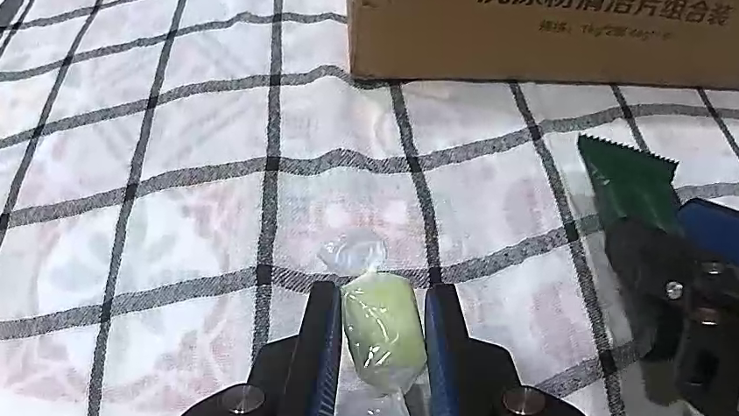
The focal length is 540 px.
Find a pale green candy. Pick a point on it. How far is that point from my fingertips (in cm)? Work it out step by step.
Where the fingertips would meet: at (381, 303), depth ≈ 13.1 cm
Pale green candy: at (381, 304), depth ≈ 11.8 cm
Ahead = object depth − fingertip depth = 11.8 − 13.1 = -1.3 cm
Right of the fingertips ≈ 0.0 cm
Down from the fingertips ≈ -0.3 cm
Distance = √(ahead² + right² + down²) = √((-1.3)² + 0.0² + (-0.3)²) = 1.3 cm
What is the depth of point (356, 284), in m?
0.123
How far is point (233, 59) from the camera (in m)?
0.259
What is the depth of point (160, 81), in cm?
24.7
